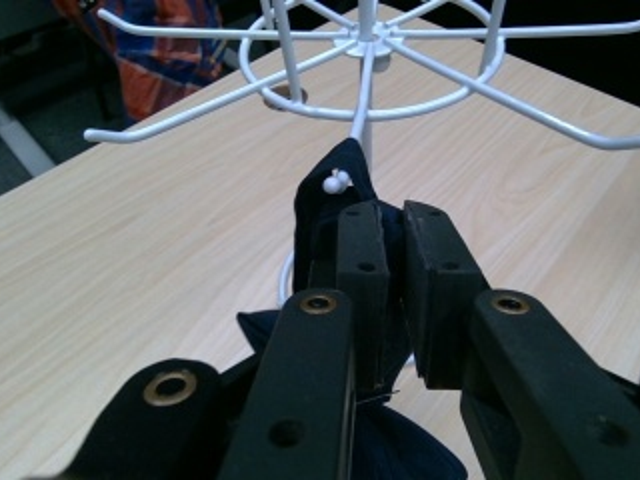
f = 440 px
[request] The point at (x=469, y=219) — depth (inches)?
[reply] Depth: 14.5in.
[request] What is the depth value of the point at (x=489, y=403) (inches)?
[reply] It's roughly 2.9in from the lens.
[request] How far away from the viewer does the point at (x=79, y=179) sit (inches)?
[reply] Close to 16.9in.
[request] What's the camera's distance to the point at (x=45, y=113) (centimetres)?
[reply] 149.1cm from the camera.
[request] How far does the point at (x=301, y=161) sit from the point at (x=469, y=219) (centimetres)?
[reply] They're about 16.9cm apart.
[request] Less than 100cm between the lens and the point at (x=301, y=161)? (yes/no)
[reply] Yes
